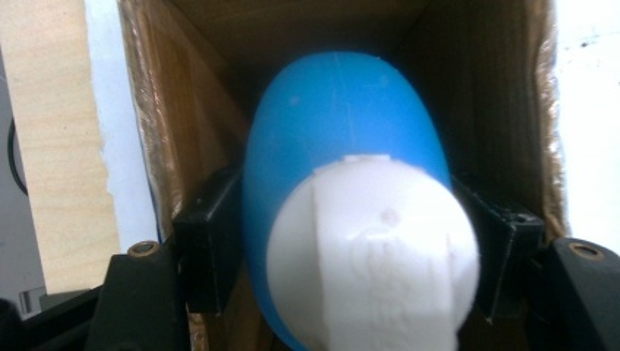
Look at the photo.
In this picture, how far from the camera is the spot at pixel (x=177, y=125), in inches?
Maybe 3.5 in.
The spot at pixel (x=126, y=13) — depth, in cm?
The spot at pixel (x=126, y=13) sits about 7.5 cm away.
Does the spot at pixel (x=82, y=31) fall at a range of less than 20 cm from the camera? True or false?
False.
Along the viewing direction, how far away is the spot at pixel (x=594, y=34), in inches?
Roughly 9.1 in.
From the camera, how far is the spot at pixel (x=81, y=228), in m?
Maybe 0.266 m.
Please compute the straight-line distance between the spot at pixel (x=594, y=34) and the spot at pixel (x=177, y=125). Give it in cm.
Looks like 29.8 cm.
